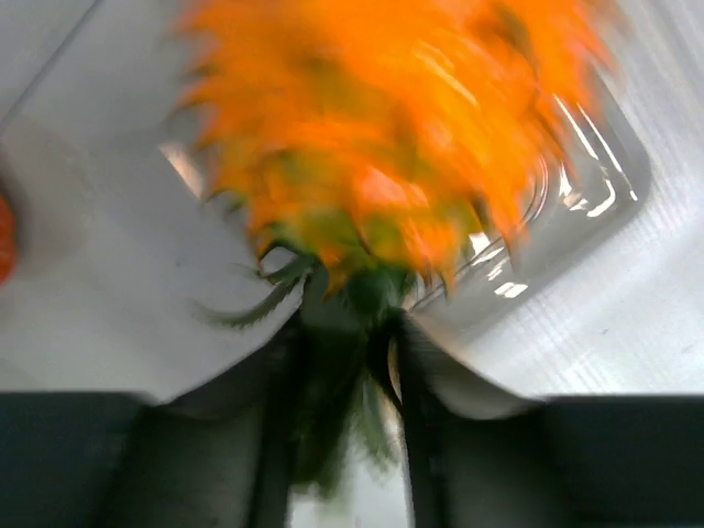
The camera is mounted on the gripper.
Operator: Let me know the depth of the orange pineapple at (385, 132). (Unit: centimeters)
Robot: approximately 10.7 cm
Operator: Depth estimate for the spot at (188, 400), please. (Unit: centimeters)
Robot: approximately 7.5 cm
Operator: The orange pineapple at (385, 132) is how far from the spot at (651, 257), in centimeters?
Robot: approximately 14.6 cm
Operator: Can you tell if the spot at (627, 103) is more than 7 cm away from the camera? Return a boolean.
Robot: true
